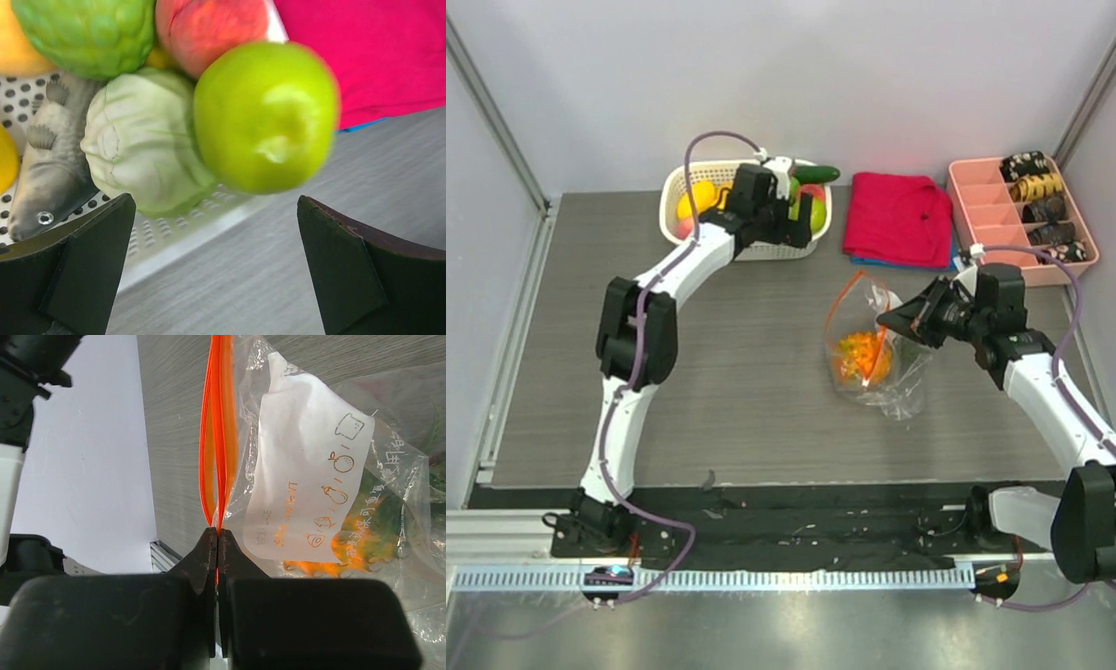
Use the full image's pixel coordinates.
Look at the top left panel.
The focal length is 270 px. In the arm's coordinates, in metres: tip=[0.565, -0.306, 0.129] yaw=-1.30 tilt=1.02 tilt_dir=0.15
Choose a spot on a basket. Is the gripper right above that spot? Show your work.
Basket: at (175, 241)
Where the gripper would land: (210, 202)
Offset right in the picture ≈ -0.022 m
Offset up in the picture ≈ -0.022 m
Picture right, in the arm's axes = (cos(yaw), sin(yaw)) = (cos(-1.30), sin(-1.30)) = (0.267, -0.964)
Picture up, in the arm's axes = (-sin(yaw), cos(yaw)) = (0.964, 0.267)
Move = offset right × picture right + offset up × picture up = -0.022 × (0.267, -0.964) + (-0.022) × (0.964, 0.267) = (-0.027, 0.015) m
Target = tip + move = (0.565, -0.306) + (-0.027, 0.015) = (0.538, -0.291) m
Length of the move = √((-0.027)² + 0.015²) = 0.031 m
Lined up (within 0.02 m)? 0.031 ≥ 0.02, so no
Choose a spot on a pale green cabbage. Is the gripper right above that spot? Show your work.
Pale green cabbage: at (143, 150)
Where the gripper would land: (210, 202)
Offset right in the picture ≈ -0.039 m
Offset up in the picture ≈ 0.026 m
Picture right, in the arm's axes = (cos(yaw), sin(yaw)) = (cos(-1.30), sin(-1.30)) = (0.267, -0.964)
Picture up, in the arm's axes = (-sin(yaw), cos(yaw)) = (0.964, 0.267)
Move = offset right × picture right + offset up × picture up = -0.039 × (0.267, -0.964) + 0.026 × (0.964, 0.267) = (0.015, 0.045) m
Target = tip + move = (0.565, -0.306) + (0.015, 0.045) = (0.580, -0.261) m
Length of the move = √(0.015² + 0.045²) = 0.047 m
Lined up (within 0.02 m)? 0.047 ≥ 0.02, so no
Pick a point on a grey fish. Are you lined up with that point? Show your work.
Grey fish: at (45, 181)
Where the gripper would land: (210, 202)
Offset right in the picture ≈ -0.106 m
Offset up in the picture ≈ 0.013 m
Picture right, in the arm's axes = (cos(yaw), sin(yaw)) = (cos(-1.30), sin(-1.30)) = (0.267, -0.964)
Picture up, in the arm's axes = (-sin(yaw), cos(yaw)) = (0.964, 0.267)
Move = offset right × picture right + offset up × picture up = -0.106 × (0.267, -0.964) + 0.013 × (0.964, 0.267) = (-0.016, 0.106) m
Target = tip + move = (0.565, -0.306) + (-0.016, 0.106) = (0.549, -0.200) m
Length of the move = √((-0.016)² + 0.106²) = 0.107 m
Lined up (within 0.02 m)? 0.107 ≥ 0.02, so no
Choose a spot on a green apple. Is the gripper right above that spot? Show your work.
Green apple: at (268, 115)
Where the gripper would land: (210, 202)
Offset right in the picture ≈ 0.013 m
Offset up in the picture ≈ 0.034 m
Picture right, in the arm's axes = (cos(yaw), sin(yaw)) = (cos(-1.30), sin(-1.30)) = (0.267, -0.964)
Picture up, in the arm's axes = (-sin(yaw), cos(yaw)) = (0.964, 0.267)
Move = offset right × picture right + offset up × picture up = 0.013 × (0.267, -0.964) + 0.034 × (0.964, 0.267) = (0.036, -0.003) m
Target = tip + move = (0.565, -0.306) + (0.036, -0.003) = (0.601, -0.309) m
Length of the move = √(0.036² + (-0.003)²) = 0.036 m
Lined up (within 0.02 m)? 0.036 ≥ 0.02, so no
